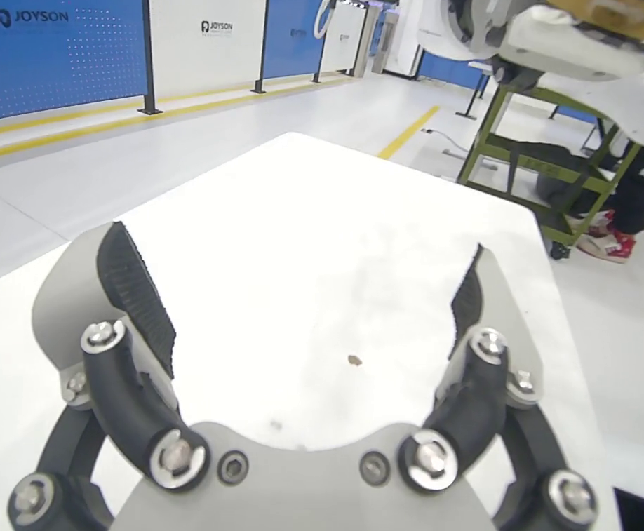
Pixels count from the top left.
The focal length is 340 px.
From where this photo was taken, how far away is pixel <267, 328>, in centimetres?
34.3 centimetres.
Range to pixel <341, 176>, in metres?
0.664 metres.
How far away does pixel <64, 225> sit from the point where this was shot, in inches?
49.8 inches.
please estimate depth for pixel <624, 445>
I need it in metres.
0.622 metres.
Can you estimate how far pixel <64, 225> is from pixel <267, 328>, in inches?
53.3 inches.
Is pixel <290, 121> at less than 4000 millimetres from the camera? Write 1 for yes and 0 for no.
1
